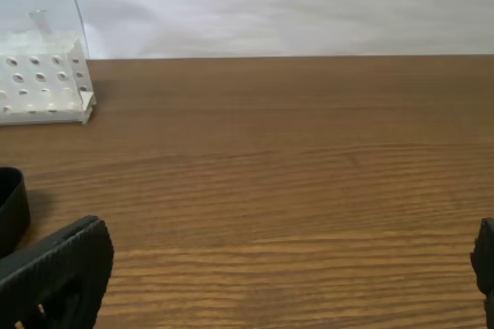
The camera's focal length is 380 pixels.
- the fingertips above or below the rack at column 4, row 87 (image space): below
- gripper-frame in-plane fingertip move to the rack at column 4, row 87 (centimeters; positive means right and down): -31, 8
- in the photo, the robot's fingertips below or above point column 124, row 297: above
